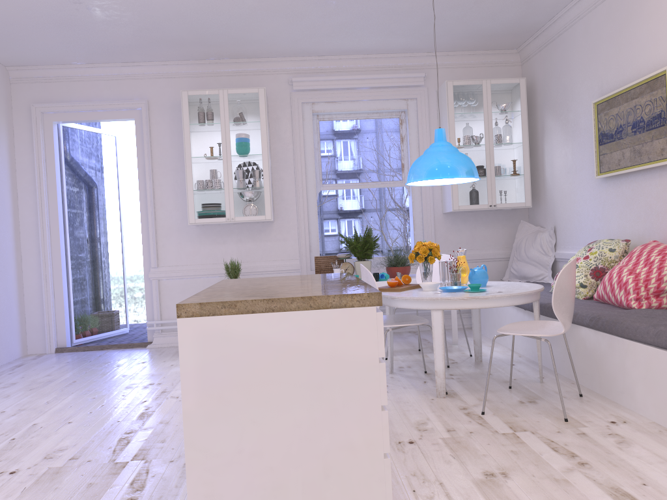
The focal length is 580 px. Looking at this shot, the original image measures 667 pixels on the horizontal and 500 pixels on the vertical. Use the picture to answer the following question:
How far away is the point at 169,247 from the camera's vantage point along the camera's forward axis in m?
6.02

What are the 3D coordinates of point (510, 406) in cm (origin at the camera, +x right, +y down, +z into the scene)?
(102, 90, 334)

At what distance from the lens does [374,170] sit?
20.6ft

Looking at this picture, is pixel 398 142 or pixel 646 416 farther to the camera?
pixel 398 142

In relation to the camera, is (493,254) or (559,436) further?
(493,254)

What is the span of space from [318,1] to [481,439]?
354cm

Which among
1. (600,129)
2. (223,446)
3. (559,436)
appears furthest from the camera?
(600,129)

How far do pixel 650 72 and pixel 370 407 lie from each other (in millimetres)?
3468

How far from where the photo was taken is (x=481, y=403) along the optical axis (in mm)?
3429

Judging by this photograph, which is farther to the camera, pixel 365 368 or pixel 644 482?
pixel 644 482

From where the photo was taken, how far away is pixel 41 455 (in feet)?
9.65

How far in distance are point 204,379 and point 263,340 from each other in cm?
22

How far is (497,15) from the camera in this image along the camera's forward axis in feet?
16.9

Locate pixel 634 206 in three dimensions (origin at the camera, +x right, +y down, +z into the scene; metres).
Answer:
(2.24, -0.32, 4.30)

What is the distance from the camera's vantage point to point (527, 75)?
19.9 feet

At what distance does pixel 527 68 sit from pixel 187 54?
11.5ft

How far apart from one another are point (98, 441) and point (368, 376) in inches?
77.2

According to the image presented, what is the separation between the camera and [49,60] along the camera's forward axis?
5.71 m

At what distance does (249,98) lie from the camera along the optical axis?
5654 mm

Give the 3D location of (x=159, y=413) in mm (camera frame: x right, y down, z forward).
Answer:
(-1072, 1012, 3568)

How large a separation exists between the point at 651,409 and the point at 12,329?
548 cm

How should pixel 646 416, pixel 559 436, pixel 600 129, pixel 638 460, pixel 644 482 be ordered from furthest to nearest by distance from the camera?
pixel 600 129
pixel 646 416
pixel 559 436
pixel 638 460
pixel 644 482

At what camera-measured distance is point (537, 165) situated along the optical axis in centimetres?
597
